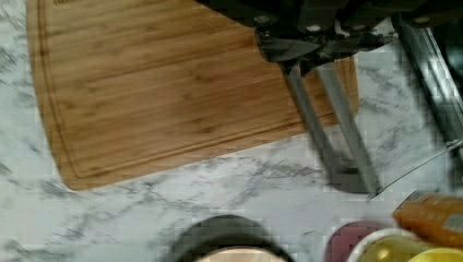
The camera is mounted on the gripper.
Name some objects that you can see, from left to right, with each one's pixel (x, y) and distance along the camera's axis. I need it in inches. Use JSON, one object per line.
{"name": "wooden cutting board", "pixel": [125, 88], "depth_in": 17.5}
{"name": "black round pot", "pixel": [212, 235], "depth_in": 13.5}
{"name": "dark red bowl", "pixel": [340, 246], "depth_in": 17.1}
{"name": "orange box", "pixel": [436, 218], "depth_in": 15.6}

